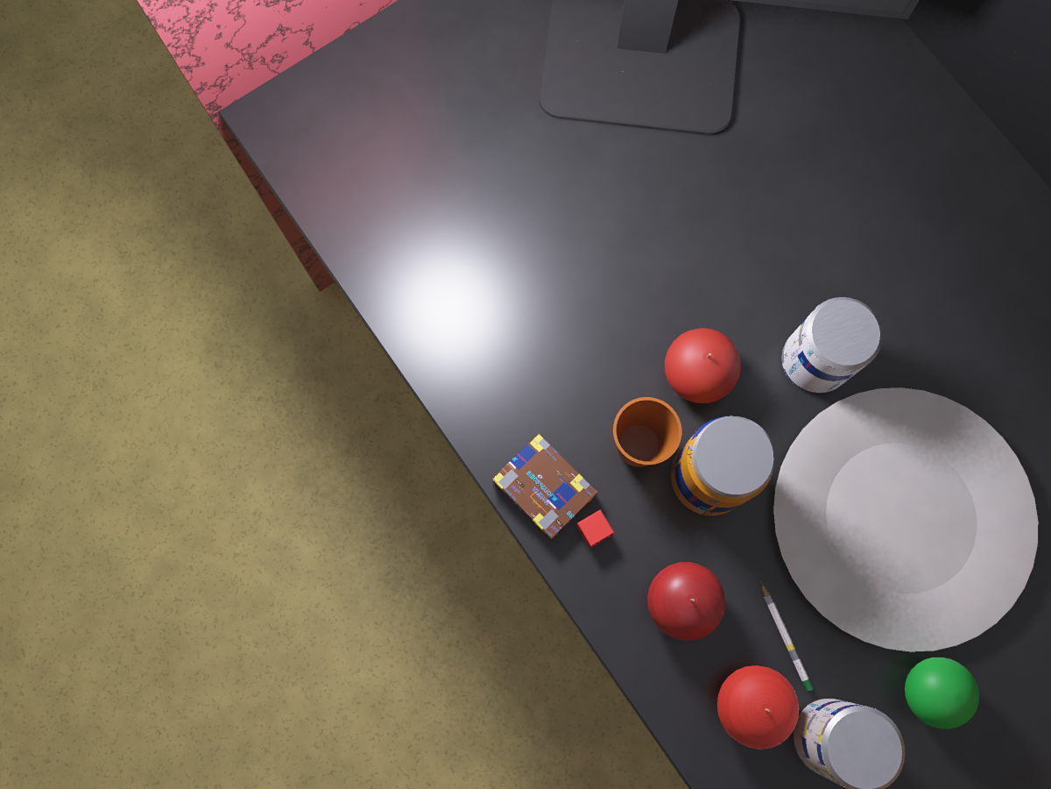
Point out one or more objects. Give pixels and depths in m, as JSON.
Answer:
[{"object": "plate", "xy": [906, 519], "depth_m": 1.071}, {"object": "pencil", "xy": [787, 640], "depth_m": 1.042}]

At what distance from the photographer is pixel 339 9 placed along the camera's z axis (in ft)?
3.790

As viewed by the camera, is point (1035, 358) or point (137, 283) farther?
point (137, 283)

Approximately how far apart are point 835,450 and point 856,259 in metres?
0.216

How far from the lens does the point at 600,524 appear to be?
1047 mm

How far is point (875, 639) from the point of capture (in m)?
1.033

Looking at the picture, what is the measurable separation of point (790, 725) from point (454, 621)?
0.789 metres

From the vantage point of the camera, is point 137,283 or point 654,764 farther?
point 137,283

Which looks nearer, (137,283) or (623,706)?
(623,706)

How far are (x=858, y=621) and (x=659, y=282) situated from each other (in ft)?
1.338

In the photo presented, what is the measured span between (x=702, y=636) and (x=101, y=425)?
1.168 meters

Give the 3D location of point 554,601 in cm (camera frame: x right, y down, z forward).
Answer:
(4.7, 33.5, 167.8)

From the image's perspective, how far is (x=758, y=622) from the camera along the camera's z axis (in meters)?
1.052

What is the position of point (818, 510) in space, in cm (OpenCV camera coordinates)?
(30.2, 12.0, 107.0)

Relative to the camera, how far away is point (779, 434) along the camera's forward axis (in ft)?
3.591

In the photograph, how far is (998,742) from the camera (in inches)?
40.41

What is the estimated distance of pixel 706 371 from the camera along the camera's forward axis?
40.86 inches

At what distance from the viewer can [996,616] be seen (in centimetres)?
103.7
